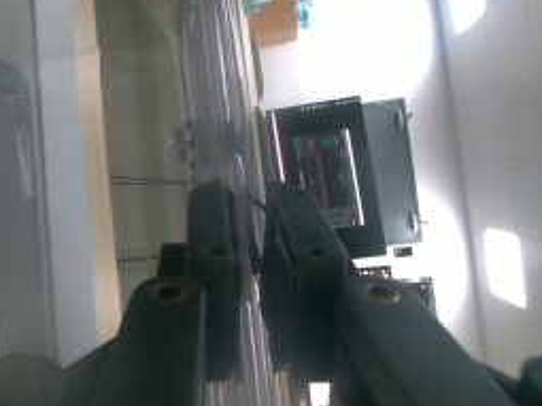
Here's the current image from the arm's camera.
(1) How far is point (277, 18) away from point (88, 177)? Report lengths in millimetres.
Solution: 3815 mm
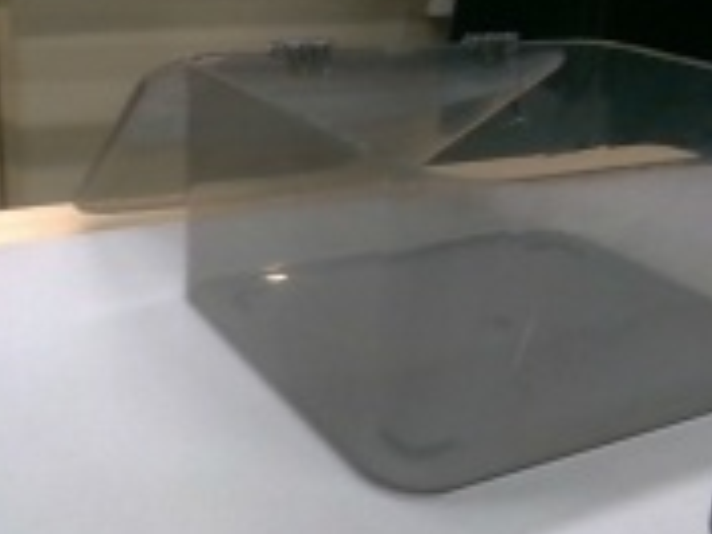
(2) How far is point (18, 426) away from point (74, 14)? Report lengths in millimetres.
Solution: 1324 mm
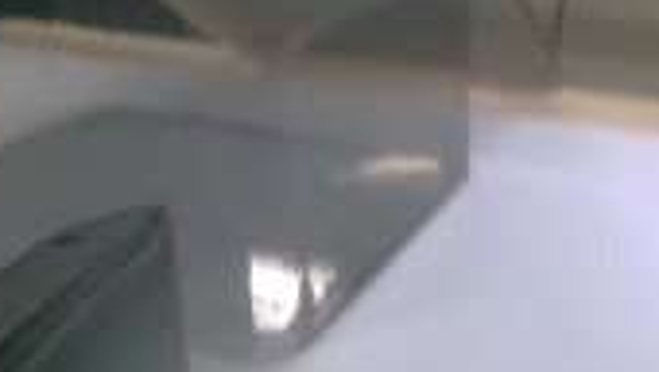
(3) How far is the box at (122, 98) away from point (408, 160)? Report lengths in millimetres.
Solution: 109 mm
